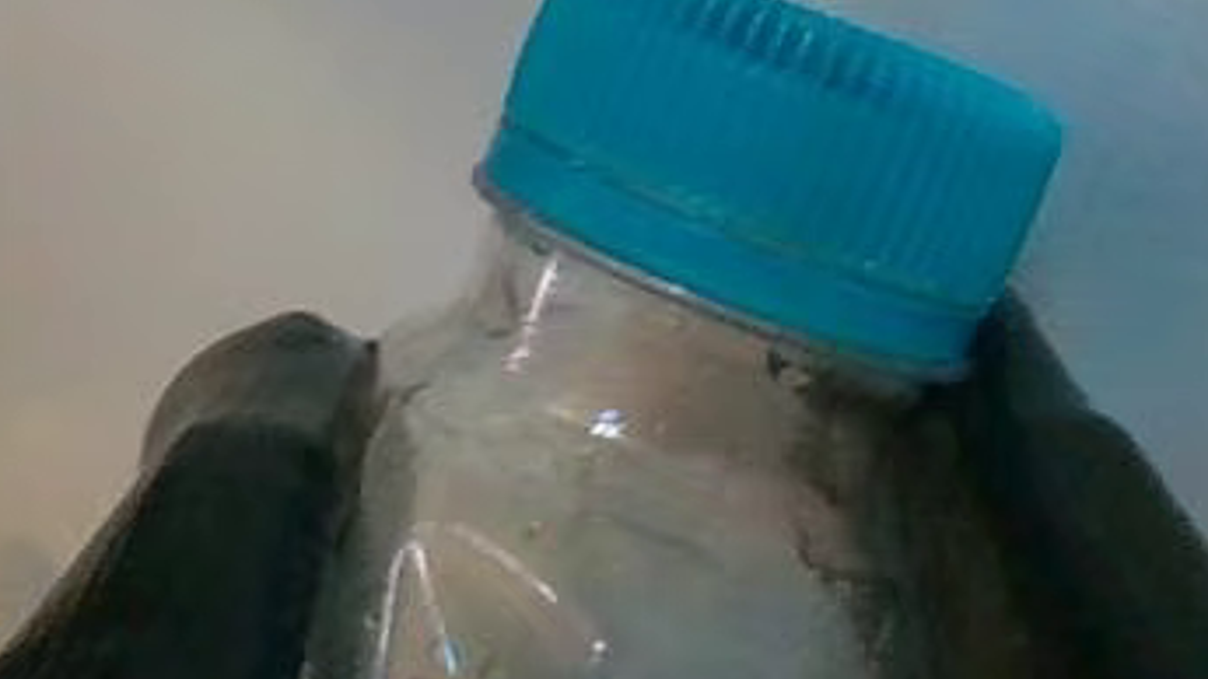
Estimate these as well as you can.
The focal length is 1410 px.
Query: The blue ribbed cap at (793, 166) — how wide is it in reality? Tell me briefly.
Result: The blue ribbed cap at (793, 166) measures 0.7in across.
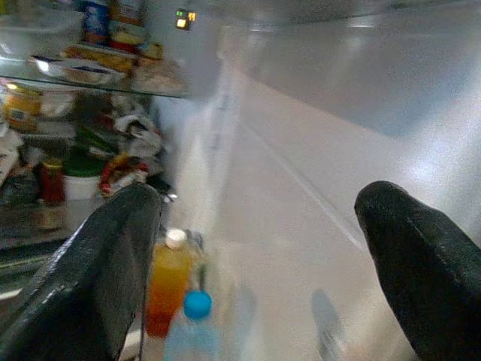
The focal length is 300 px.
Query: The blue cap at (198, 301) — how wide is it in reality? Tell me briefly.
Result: The blue cap at (198, 301) measures 1.2in across.
